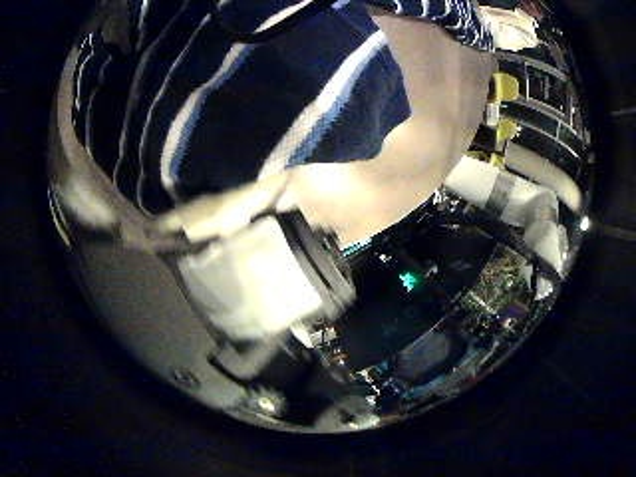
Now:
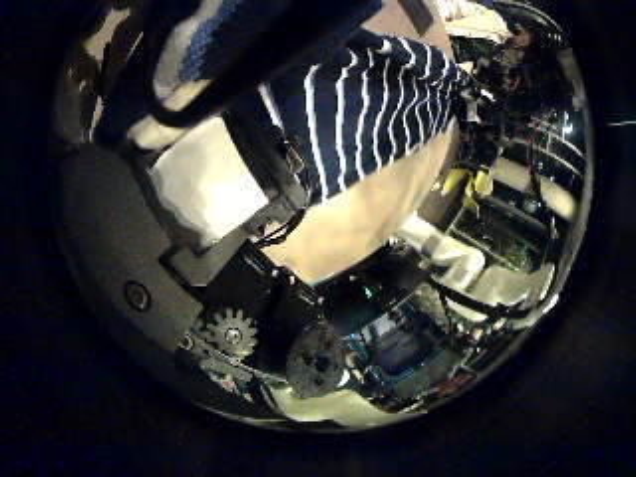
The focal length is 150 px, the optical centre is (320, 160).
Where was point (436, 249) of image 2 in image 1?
[510, 194]
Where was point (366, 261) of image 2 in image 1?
[402, 232]
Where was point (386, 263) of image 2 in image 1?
[432, 235]
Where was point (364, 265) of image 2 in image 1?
[398, 239]
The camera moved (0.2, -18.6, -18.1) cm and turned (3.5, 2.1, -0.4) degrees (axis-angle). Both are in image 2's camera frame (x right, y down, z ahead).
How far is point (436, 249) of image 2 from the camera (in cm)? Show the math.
In image 1: (510, 194)
Lens distortion: too large to triangulate
Depth by eye ≈ 32.5 cm
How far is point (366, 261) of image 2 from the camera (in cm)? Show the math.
In image 1: (402, 232)
Lens distortion: too large to triangulate
Depth by eye ≈ 46.2 cm
